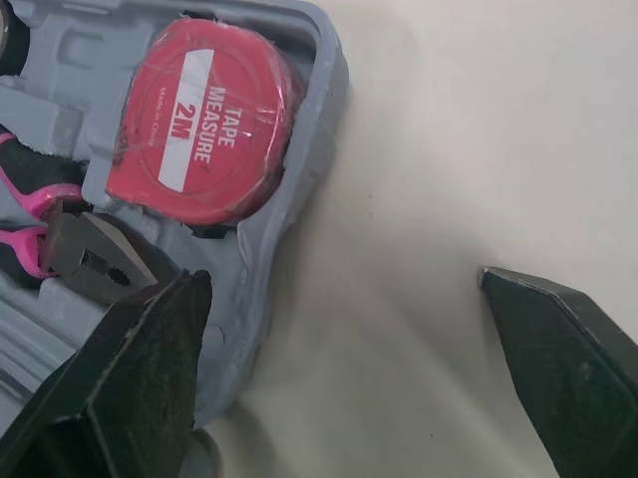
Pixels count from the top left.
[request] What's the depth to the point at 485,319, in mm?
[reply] 98 millimeters
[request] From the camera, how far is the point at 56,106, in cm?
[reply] 12.9 centimeters
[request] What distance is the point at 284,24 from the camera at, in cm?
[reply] 9.4 centimeters
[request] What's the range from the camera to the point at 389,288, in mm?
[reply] 105 millimeters
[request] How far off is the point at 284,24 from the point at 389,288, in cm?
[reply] 7.1 centimeters
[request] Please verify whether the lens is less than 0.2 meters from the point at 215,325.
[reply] Yep
